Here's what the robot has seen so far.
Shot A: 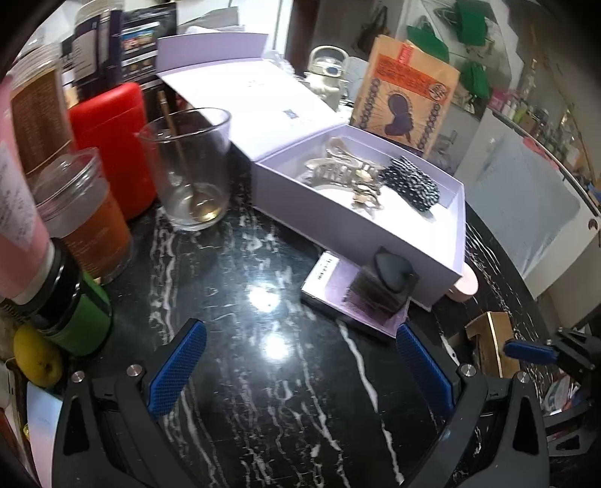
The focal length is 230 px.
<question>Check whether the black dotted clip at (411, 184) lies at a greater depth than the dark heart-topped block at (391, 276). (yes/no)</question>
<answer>yes</answer>
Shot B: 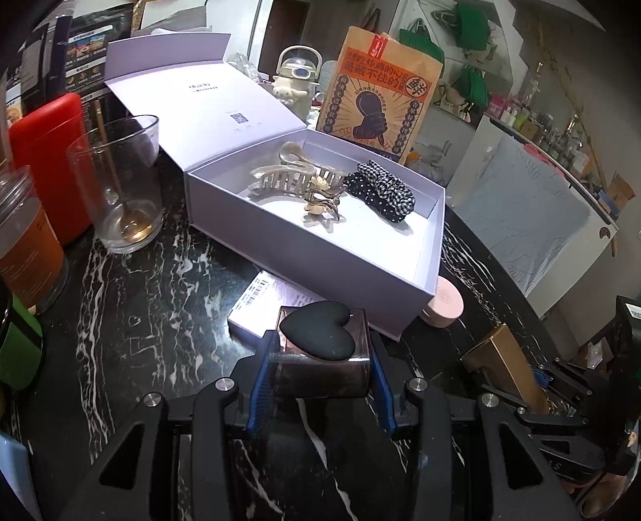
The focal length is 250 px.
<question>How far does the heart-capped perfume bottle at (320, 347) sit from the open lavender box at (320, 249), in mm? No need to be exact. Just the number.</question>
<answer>86</answer>
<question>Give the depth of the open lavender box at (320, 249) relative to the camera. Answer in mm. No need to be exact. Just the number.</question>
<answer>169</answer>
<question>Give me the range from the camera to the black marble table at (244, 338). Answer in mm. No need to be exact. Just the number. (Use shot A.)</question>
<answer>165</answer>
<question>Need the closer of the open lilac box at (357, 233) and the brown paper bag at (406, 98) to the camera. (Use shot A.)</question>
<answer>open lilac box</answer>
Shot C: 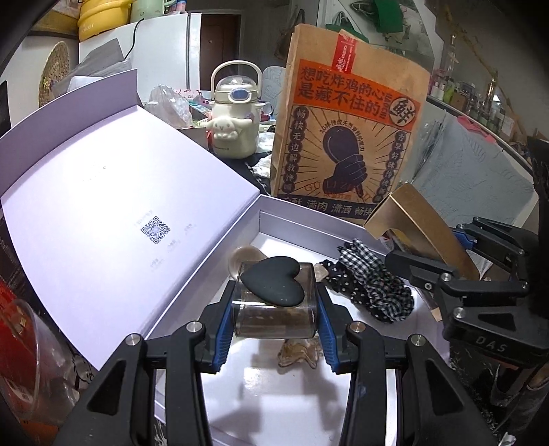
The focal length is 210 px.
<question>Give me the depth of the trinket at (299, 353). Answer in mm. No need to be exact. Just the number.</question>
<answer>143</answer>
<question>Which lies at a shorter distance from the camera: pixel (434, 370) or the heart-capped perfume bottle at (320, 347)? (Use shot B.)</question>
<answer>heart-capped perfume bottle at (320, 347)</answer>
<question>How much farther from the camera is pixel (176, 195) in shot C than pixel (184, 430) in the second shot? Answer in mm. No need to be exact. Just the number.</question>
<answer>111</answer>
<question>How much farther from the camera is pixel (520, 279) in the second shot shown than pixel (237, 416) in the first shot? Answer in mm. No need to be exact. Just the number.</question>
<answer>502</answer>
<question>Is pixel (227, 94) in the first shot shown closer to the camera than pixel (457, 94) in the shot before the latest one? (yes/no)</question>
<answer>yes</answer>
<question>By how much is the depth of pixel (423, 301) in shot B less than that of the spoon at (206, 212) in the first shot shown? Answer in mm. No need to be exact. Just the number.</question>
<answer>57</answer>
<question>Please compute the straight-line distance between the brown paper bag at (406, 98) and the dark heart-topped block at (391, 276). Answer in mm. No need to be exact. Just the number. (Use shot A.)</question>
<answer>326</answer>
